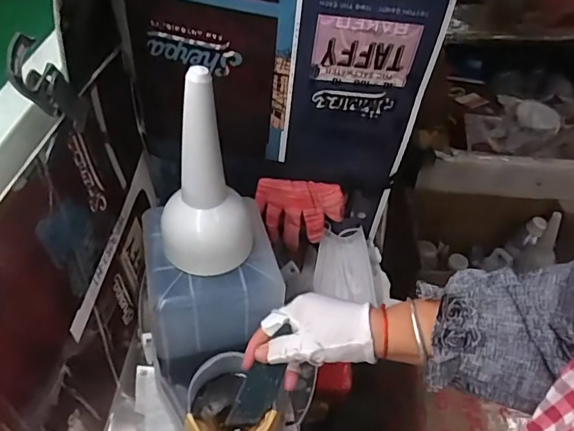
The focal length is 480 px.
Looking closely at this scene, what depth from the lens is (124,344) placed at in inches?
26.37

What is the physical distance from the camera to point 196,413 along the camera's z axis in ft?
1.596

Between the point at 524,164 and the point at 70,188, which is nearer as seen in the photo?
the point at 70,188

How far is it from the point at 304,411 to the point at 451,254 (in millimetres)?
946

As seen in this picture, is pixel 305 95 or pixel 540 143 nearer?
pixel 305 95

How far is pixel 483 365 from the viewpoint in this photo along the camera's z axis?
15.39 inches

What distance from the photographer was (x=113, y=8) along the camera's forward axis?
516mm

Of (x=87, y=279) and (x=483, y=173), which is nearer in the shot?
(x=87, y=279)

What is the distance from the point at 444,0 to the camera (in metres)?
0.450

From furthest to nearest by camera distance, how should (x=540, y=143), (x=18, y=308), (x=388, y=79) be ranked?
(x=540, y=143), (x=388, y=79), (x=18, y=308)

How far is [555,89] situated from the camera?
184.9 centimetres

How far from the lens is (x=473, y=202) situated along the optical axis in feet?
4.624

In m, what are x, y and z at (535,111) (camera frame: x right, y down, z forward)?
(0.751, -0.315, 1.439)

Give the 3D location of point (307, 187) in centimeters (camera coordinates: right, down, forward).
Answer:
(2.7, -3.6, 62.7)

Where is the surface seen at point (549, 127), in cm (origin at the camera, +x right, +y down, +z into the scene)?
(80.5, -27.1, 145.9)

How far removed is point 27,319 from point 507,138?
1455 mm

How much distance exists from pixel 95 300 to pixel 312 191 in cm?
28.8

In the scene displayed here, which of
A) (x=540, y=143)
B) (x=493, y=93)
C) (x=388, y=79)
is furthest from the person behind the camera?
(x=493, y=93)

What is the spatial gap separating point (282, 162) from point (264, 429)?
31.7 cm

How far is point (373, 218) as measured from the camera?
68.8cm

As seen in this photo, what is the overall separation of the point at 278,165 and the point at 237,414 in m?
0.302

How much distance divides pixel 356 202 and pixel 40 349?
0.412m

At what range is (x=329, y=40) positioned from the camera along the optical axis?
0.483 metres
